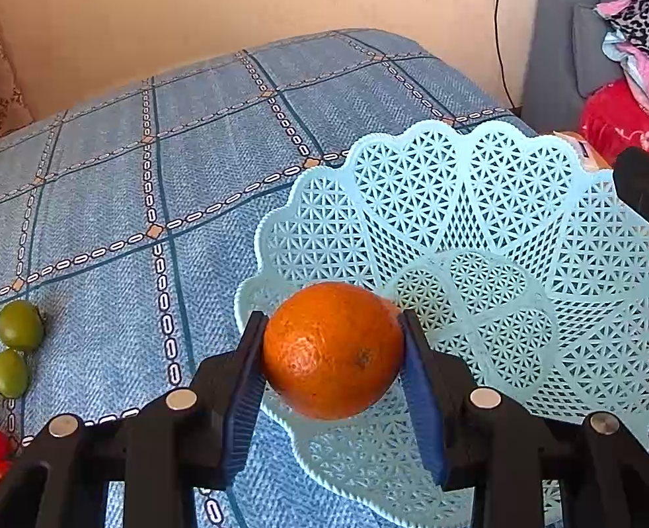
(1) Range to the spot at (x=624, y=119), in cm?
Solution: 97.9 cm
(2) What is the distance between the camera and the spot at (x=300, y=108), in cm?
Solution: 34.7 cm
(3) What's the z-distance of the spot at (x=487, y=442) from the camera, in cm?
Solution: 6.8 cm
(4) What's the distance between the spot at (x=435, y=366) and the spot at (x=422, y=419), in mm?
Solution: 13 mm
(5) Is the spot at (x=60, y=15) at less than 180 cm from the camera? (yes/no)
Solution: Yes
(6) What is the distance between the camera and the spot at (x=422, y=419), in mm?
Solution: 83 mm
